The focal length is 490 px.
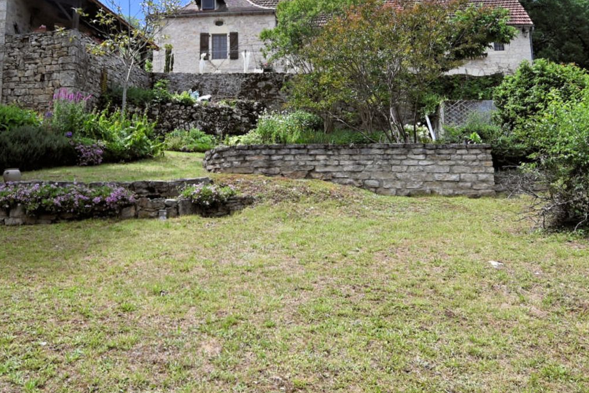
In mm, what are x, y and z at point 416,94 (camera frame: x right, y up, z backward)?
(2717, 2360, -11326)

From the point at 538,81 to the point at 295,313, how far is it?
10905 mm

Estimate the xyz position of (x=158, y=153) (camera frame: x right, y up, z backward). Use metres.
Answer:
(-3.20, 1.02, -11.07)

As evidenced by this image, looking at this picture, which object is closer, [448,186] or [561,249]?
[561,249]

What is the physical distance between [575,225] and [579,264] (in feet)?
5.71

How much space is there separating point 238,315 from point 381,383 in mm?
1215

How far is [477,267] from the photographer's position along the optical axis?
16.8 feet

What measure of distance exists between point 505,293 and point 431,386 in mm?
1842

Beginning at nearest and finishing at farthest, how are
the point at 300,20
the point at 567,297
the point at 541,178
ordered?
the point at 567,297
the point at 541,178
the point at 300,20

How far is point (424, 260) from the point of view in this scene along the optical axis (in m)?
5.33

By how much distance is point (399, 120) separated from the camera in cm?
1153

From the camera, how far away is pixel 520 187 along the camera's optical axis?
389 inches

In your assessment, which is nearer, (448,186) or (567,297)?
(567,297)

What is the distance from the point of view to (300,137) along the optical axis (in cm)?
1207

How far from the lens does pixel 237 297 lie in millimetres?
4137

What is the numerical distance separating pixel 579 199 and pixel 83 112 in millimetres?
9644

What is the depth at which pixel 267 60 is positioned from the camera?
61.5ft

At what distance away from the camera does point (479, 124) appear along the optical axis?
12448 millimetres

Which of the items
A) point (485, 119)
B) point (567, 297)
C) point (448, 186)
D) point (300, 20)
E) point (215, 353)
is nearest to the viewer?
point (215, 353)

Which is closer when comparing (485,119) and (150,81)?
(485,119)

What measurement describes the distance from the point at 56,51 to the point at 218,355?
480 inches

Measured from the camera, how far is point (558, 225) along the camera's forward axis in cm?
698

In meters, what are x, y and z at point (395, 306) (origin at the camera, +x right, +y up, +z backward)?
(0.76, -0.84, -4.07)
